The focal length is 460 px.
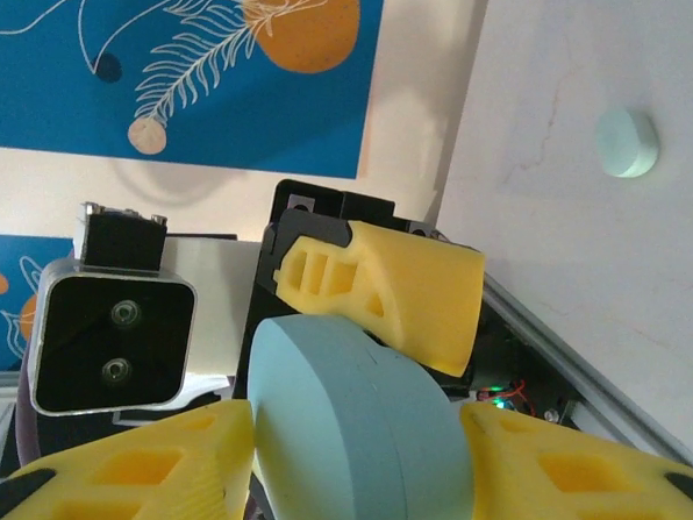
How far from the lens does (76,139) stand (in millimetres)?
613

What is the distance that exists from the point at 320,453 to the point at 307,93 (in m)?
0.642

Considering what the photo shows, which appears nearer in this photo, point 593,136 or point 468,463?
point 468,463

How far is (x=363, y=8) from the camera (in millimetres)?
628

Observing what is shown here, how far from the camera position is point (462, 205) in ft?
2.139

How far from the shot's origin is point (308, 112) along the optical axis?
0.667 metres

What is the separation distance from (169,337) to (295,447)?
0.289 feet

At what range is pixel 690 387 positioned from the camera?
0.327m

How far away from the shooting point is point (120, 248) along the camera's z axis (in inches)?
6.23

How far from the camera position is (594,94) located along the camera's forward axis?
16.63 inches

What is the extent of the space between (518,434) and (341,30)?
66.0 cm

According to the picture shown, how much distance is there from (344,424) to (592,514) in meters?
0.036

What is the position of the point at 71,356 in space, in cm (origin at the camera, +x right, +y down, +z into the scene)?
(-8.5, 3.0, 14.0)

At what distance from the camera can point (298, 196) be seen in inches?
6.49

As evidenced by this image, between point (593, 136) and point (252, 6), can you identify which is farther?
point (252, 6)

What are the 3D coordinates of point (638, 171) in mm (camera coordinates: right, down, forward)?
(235, -71, 362)

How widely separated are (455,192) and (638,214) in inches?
12.63

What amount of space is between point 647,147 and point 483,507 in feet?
1.218

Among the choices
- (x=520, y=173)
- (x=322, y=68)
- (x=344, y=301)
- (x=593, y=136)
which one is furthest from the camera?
(x=322, y=68)

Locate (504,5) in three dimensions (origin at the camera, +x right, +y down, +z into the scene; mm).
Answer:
(199, -322, 570)

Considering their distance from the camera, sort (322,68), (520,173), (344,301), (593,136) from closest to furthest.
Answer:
(344,301) < (593,136) < (520,173) < (322,68)

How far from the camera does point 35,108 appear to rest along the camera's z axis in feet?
1.931

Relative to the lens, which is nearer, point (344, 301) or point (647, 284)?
point (344, 301)
